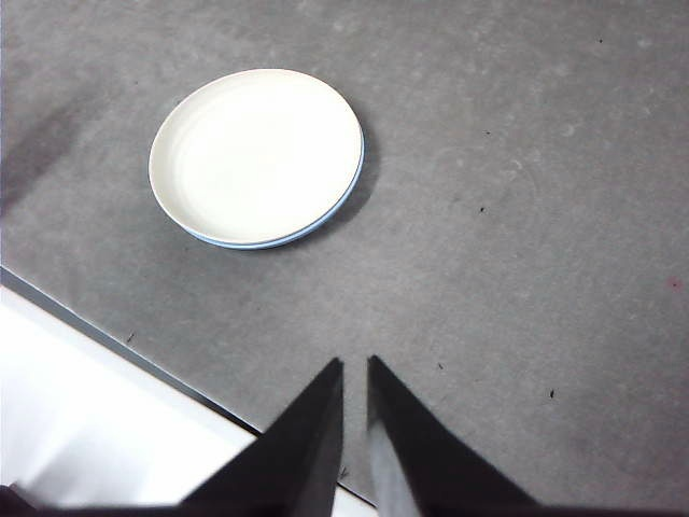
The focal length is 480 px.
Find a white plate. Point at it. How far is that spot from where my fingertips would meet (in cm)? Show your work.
Where the fingertips would meet: pixel (356, 373), depth ≈ 12.3 cm
White plate: pixel (256, 156), depth ≈ 48.7 cm
Forward = object depth - fingertip depth = 48.7 - 12.3 = 36.4 cm
Right of the fingertips ≈ -9.7 cm
Down from the fingertips ≈ -13.0 cm
Distance = sqrt(forward^2 + right^2 + down^2) = sqrt(36.4^2 + (-9.7)^2 + (-13.0)^2) = 39.9 cm
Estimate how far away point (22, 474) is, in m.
0.39
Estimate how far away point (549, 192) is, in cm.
43.4
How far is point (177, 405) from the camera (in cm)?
39.6
